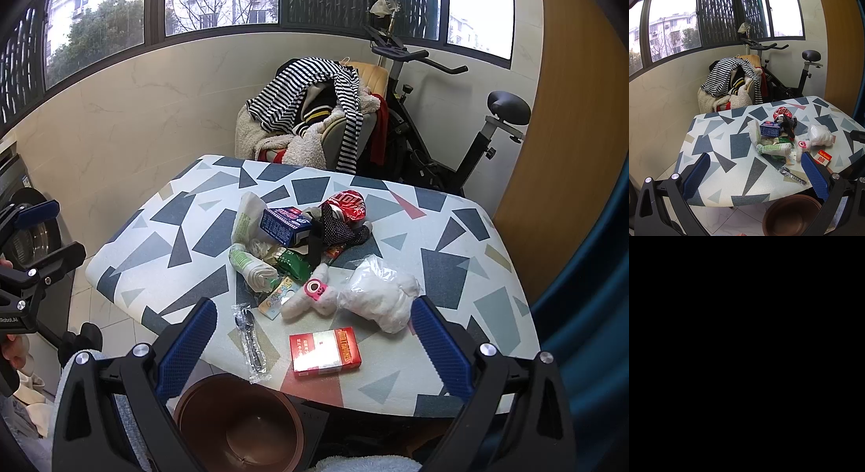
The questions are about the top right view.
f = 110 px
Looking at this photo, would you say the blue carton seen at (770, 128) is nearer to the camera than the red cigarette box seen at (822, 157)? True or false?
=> False
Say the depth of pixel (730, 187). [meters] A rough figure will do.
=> Around 0.31 m
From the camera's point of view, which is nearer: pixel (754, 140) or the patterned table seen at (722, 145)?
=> Pixel (754, 140)
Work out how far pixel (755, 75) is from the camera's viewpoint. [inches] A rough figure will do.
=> Around 36 in
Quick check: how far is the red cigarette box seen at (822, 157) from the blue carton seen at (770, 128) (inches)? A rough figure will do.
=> Around 9 in
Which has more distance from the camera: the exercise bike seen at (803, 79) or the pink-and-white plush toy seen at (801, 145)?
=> The exercise bike
